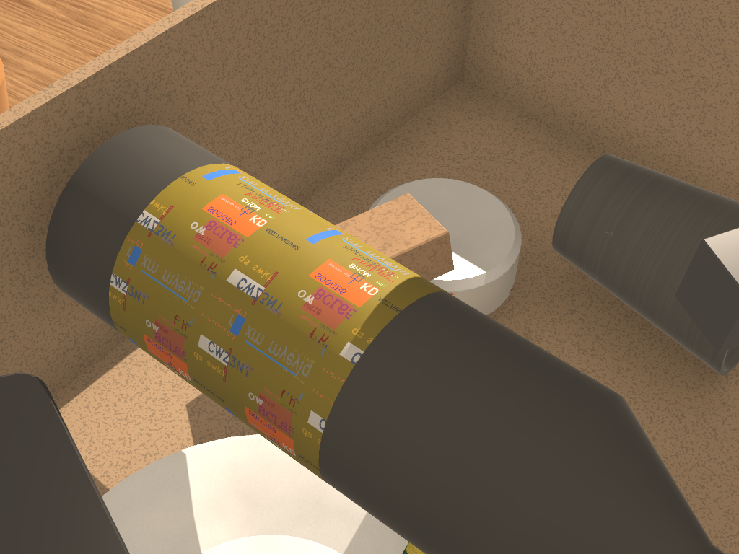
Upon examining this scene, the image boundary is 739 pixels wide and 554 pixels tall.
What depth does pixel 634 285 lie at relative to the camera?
1.917 ft

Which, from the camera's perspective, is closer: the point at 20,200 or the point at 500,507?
the point at 500,507

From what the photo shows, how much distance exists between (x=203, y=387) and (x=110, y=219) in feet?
0.256

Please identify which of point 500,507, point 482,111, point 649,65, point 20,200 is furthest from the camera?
point 482,111

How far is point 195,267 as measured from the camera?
453 mm

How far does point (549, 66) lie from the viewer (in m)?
0.712

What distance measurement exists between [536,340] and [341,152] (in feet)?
0.543

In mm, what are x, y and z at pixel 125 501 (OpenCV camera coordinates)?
(-109, 100, 521)

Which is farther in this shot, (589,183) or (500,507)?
(589,183)

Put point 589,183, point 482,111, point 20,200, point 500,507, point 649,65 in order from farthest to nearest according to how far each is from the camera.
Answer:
point 482,111
point 649,65
point 589,183
point 20,200
point 500,507

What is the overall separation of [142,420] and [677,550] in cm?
28.4

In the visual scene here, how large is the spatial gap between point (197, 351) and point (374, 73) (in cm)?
27.2

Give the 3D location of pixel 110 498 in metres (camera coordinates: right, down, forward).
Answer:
(-0.115, 0.099, 0.520)

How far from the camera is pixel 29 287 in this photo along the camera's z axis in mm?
527

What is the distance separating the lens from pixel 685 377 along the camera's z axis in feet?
1.978

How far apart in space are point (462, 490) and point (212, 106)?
0.255 m

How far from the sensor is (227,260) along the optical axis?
449mm

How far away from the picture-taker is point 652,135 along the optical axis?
690 mm

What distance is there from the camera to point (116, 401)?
0.582 meters

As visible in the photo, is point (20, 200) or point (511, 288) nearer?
point (20, 200)

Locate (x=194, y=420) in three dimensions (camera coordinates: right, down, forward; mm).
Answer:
(-86, 71, 575)

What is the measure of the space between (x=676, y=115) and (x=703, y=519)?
24.1 centimetres

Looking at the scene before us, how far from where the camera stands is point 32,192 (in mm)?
497
